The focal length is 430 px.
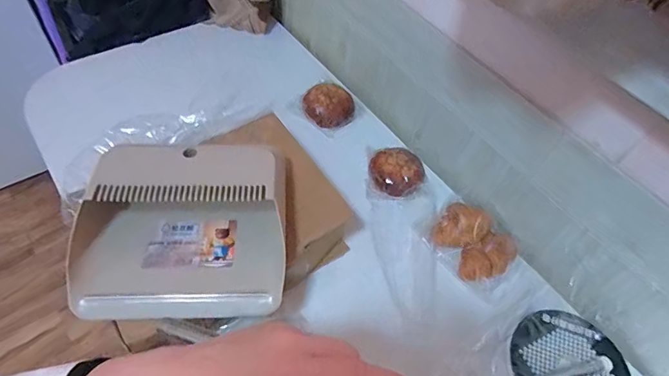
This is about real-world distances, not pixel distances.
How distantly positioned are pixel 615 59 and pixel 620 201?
208mm

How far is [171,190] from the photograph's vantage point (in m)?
0.563

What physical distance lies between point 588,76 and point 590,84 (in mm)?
11

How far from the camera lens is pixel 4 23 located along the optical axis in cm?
113.9

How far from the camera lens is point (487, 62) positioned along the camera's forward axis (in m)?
0.671

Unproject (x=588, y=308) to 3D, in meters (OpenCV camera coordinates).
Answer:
(0.397, 0.189, 0.680)

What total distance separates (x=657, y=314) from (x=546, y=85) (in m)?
0.362

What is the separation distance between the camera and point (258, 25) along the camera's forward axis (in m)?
1.061

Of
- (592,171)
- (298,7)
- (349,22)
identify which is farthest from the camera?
(298,7)

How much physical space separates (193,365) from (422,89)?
0.681m

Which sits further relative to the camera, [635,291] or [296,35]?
[296,35]

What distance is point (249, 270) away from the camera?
569 mm

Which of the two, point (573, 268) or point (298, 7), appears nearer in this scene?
point (573, 268)

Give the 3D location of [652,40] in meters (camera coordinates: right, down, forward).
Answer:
(0.319, -0.148, 0.436)

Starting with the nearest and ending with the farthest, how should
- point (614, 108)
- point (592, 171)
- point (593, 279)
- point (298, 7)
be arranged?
point (614, 108)
point (592, 171)
point (593, 279)
point (298, 7)

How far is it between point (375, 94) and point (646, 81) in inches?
21.22

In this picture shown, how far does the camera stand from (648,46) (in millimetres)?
444

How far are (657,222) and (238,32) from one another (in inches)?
36.85

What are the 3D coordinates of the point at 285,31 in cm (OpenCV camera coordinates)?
(-12.0, -38.7, 107.1)

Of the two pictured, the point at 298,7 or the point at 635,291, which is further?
the point at 298,7

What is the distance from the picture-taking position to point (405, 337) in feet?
2.151

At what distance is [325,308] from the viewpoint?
679 millimetres

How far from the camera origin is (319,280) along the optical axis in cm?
70.1
